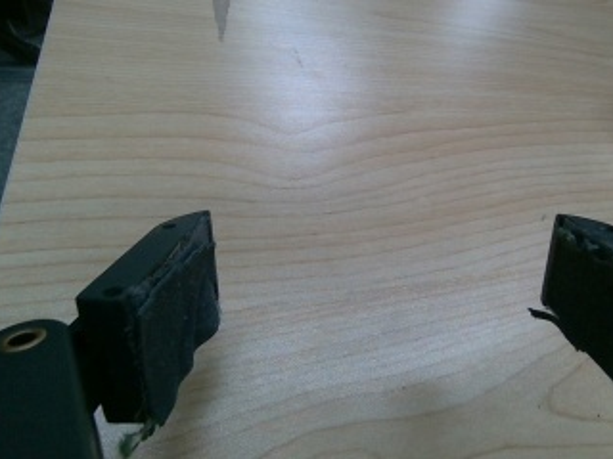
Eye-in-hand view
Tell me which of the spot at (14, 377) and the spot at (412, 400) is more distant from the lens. The spot at (412, 400).
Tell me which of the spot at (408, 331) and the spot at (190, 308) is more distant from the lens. The spot at (408, 331).
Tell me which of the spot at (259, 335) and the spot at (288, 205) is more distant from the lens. The spot at (288, 205).
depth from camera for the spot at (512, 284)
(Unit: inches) 5.2 inches.
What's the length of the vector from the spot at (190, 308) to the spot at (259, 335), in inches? 1.3 inches.
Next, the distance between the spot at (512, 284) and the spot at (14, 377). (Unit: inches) 5.2 inches.
